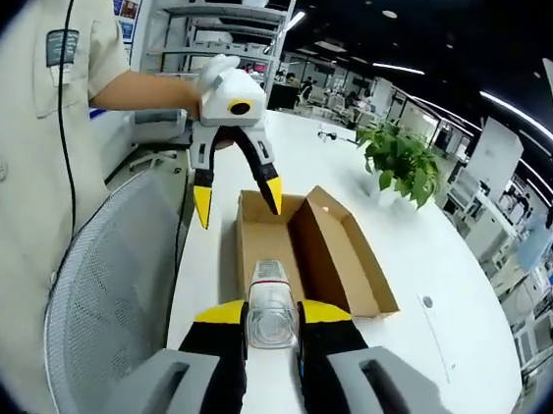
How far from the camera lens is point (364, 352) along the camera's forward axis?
54 mm

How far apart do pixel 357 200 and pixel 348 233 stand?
0.239 metres

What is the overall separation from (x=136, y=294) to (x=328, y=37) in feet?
21.874

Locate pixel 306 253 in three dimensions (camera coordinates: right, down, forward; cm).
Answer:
(6.4, 9.8, 42.7)

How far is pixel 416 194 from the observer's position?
59.7cm

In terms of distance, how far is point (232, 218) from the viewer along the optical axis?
0.498 m

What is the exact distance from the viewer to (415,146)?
0.551 meters

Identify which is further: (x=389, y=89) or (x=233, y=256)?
(x=389, y=89)

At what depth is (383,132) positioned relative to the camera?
62.9 cm

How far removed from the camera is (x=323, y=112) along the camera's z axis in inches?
205.80

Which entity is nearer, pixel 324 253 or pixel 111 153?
pixel 324 253

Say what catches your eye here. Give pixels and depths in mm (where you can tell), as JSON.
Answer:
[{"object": "clear pump bottle", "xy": [271, 284]}, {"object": "potted plant", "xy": [400, 161], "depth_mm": 593}, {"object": "beige shirt", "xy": [17, 176]}]

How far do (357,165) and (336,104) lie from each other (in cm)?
557.5

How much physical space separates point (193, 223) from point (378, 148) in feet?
2.032

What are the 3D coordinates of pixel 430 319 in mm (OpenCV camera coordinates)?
(392, 281, 356)

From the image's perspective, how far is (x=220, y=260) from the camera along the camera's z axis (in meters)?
0.394

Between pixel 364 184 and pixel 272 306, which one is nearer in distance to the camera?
pixel 272 306

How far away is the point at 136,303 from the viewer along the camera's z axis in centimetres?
25.3
